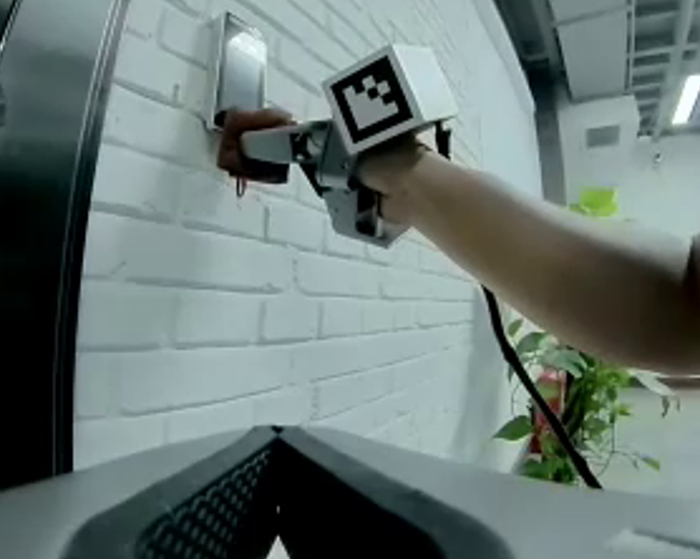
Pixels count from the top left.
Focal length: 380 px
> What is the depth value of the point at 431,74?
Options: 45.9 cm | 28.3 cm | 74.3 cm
28.3 cm
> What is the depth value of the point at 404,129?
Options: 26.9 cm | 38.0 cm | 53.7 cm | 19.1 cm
26.9 cm
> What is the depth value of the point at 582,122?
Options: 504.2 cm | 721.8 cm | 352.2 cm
352.2 cm
